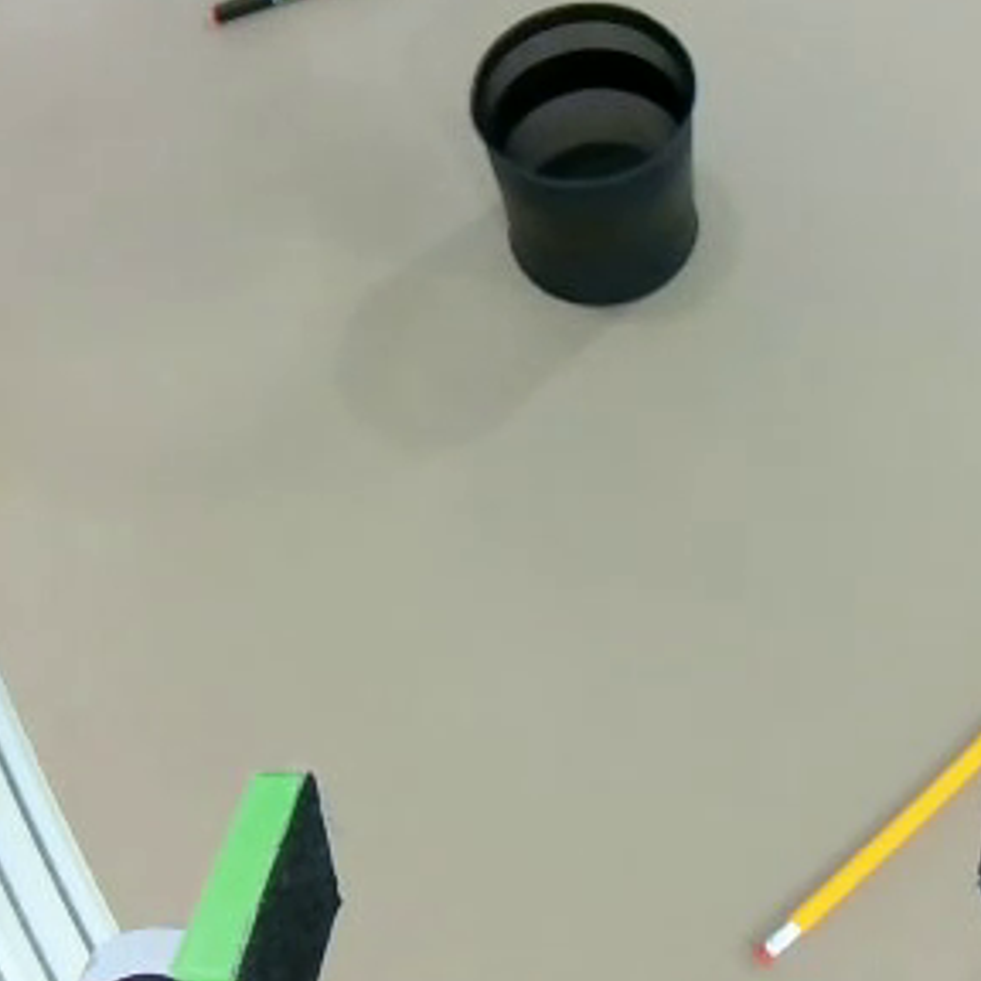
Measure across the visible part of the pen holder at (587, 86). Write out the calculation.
Real span ≈ 12.2 cm
Edges: (580, 4), (587, 304)
Span in the image = √((587 - 580)² + (304 - 4)²) = 300 px
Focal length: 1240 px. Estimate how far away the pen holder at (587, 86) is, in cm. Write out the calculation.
Distance = focal length × real span / span in the image = 1240 × 12.2 / 300 = 50.4 cm
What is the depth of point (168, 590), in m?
0.484
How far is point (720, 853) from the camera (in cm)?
43.9
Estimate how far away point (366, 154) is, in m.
0.550
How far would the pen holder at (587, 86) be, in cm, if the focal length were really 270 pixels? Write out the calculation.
Distance = focal length × real span / span in the image = 270 × 12.2 / 300 = 11.0 cm
